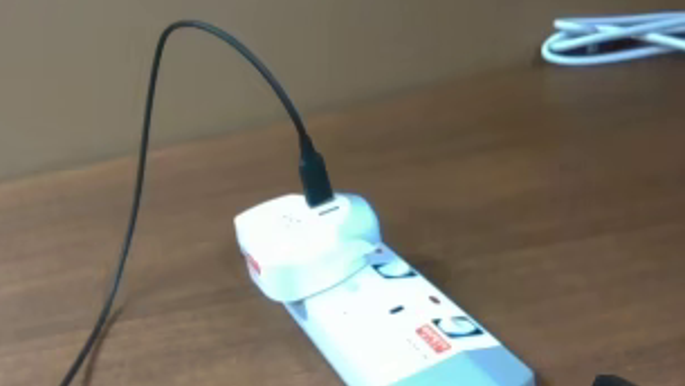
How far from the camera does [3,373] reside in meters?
0.389

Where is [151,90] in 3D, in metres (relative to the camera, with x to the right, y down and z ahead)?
(-0.162, -0.086, 0.596)

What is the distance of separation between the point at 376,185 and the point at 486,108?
13.5 cm

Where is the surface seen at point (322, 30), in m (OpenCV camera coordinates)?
(-0.018, -0.138, 0.615)

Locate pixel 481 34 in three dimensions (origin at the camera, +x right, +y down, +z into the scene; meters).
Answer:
(0.118, -0.138, 0.650)

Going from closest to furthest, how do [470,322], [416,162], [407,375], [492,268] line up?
1. [407,375]
2. [470,322]
3. [492,268]
4. [416,162]

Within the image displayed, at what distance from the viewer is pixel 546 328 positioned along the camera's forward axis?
376 mm

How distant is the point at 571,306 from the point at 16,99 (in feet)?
1.480

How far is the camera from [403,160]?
0.542m

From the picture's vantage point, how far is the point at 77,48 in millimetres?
572

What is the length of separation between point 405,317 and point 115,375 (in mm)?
154

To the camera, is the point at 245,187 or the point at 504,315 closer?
the point at 504,315

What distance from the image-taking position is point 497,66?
0.667 meters

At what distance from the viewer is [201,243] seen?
1.571 feet

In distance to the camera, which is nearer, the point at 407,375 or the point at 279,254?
the point at 407,375

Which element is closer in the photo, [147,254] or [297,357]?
[297,357]

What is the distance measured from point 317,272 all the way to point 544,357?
111mm

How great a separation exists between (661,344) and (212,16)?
40.0cm

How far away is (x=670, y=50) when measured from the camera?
25.26 inches

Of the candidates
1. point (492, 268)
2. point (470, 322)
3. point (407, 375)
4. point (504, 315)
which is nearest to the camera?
point (407, 375)

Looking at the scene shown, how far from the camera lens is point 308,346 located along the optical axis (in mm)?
383

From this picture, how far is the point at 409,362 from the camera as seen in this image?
1.080 feet

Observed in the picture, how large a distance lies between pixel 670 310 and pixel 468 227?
0.388 ft
